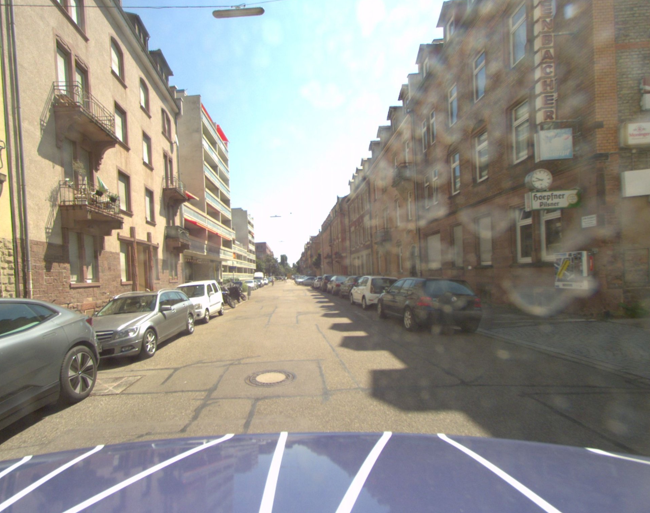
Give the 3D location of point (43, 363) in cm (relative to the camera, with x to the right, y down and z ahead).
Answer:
(-331, 125, 310)

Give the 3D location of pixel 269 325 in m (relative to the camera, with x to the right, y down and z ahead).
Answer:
(-1.93, 2.35, 10.07)

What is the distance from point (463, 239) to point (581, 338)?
8075 millimetres

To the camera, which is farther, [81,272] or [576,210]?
[81,272]

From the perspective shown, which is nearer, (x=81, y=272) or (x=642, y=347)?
(x=642, y=347)

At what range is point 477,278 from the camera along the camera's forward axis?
14.4 metres

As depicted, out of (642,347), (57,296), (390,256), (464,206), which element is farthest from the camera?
(390,256)

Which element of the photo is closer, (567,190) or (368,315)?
(567,190)

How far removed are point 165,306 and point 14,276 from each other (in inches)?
196

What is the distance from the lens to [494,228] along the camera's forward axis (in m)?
13.1

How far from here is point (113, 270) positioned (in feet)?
43.0

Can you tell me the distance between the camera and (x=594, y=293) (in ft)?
29.7

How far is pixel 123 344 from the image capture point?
17.7ft

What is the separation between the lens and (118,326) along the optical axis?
5838mm

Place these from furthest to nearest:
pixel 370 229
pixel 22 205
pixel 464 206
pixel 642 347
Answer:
pixel 370 229
pixel 464 206
pixel 22 205
pixel 642 347

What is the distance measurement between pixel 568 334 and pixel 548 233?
4144mm

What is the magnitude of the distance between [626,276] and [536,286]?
2292 millimetres

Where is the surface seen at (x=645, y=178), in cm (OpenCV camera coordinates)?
(784, -189, 902)

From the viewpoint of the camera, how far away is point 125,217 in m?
14.6

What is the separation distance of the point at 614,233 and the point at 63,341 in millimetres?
12172

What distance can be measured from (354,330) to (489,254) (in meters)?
8.07

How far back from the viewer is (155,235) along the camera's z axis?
18.2 meters

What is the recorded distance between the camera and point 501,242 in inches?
504
